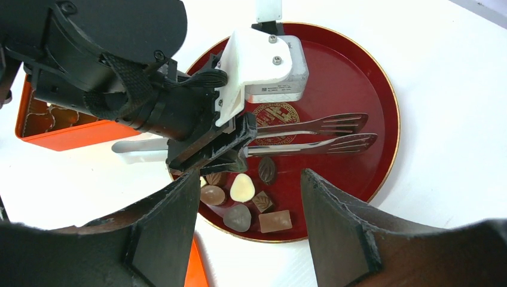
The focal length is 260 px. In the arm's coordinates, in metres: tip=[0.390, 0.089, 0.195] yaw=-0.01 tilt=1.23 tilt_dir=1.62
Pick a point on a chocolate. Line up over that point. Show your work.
Chocolate: at (275, 221)
Spot straight below the gripper: (278, 205)
Gap right in the image: about -0.003 m
Gap up in the image: about -0.019 m
Image right, in the arm's axes = (cos(yaw), sin(yaw)) = (cos(-0.01), sin(-0.01)) = (1.000, -0.010)
Image up, in the arm's axes = (-sin(yaw), cos(yaw)) = (0.010, 1.000)
Move = gap right * image right + gap up * image up = -0.003 * (1.000, -0.010) + (-0.019) * (0.010, 1.000) = (-0.003, -0.019) m
Goal = tip + move = (0.390, 0.089) + (-0.003, -0.019) = (0.387, 0.070) m
Length of the move = sqrt((-0.003)^2 + (-0.019)^2) = 0.019 m
Lined up before moving (within 0.02 m)? 0.019 < 0.02, so yes
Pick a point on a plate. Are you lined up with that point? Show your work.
Plate: at (349, 88)
Spot straight below the gripper: (278, 205)
Gap right in the image: about 0.101 m
Gap up in the image: about 0.152 m
Image right, in the arm's axes = (cos(yaw), sin(yaw)) = (cos(-0.01), sin(-0.01)) = (1.000, -0.010)
Image up, in the arm's axes = (-sin(yaw), cos(yaw)) = (0.010, 1.000)
Move = gap right * image right + gap up * image up = 0.101 * (1.000, -0.010) + 0.152 * (0.010, 1.000) = (0.103, 0.151) m
Goal = tip + move = (0.390, 0.089) + (0.103, 0.151) = (0.493, 0.240) m
Length of the move = sqrt(0.103^2 + 0.151^2) = 0.183 m
Lined up (within 0.02 m)? 0.183 >= 0.02, so no
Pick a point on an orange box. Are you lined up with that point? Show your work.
Orange box: at (92, 131)
Spot straight below the gripper: (278, 205)
Gap right in the image: about -0.255 m
Gap up in the image: about 0.105 m
Image right, in the arm's axes = (cos(yaw), sin(yaw)) = (cos(-0.01), sin(-0.01)) = (1.000, -0.010)
Image up, in the arm's axes = (-sin(yaw), cos(yaw)) = (0.010, 1.000)
Move = gap right * image right + gap up * image up = -0.255 * (1.000, -0.010) + 0.105 * (0.010, 1.000) = (-0.254, 0.108) m
Goal = tip + move = (0.390, 0.089) + (-0.254, 0.108) = (0.136, 0.197) m
Length of the move = sqrt((-0.254)^2 + 0.108^2) = 0.276 m
Lined up (within 0.02 m)? 0.276 >= 0.02, so no
